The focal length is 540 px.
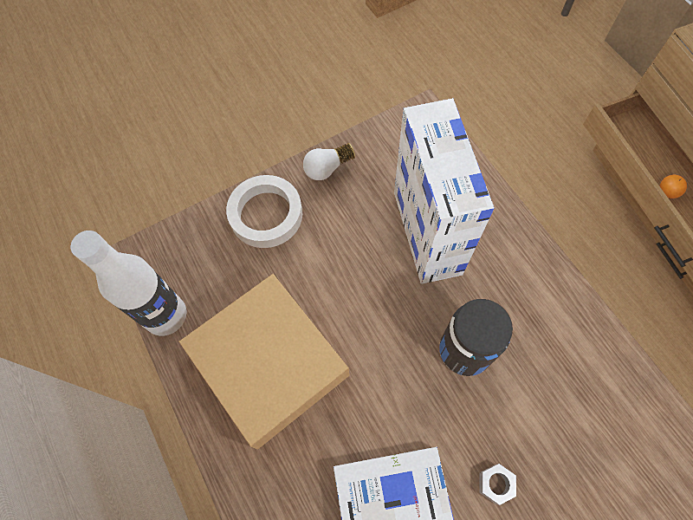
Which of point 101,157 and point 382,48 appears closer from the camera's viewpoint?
point 101,157

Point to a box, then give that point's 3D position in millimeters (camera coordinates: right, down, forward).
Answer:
[264,360], at (-101, 124, 662)

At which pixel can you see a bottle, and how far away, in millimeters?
(131, 284), 590 millimeters

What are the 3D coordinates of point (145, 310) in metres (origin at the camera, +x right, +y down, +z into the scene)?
(-0.239, 0.060, 0.637)

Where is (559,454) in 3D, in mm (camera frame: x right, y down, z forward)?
(260, 238, 657)

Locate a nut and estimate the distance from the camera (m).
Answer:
(508, 479), 0.631 m

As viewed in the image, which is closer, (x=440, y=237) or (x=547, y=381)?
(x=440, y=237)

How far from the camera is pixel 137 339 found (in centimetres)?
156.5

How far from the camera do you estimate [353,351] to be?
0.71 m

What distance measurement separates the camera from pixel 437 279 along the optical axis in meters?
0.74

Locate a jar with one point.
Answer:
(476, 337)

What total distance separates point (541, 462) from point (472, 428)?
90 millimetres

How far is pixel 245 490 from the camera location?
2.132 feet

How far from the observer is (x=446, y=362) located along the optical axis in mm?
688

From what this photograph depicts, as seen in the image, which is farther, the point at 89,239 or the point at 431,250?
the point at 431,250

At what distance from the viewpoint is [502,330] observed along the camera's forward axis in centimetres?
60.1

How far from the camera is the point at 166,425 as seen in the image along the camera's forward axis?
4.816 feet

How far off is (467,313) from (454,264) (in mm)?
110

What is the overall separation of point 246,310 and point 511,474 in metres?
0.38

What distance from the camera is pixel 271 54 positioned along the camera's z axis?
1.98 m

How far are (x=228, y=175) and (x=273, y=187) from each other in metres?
1.04
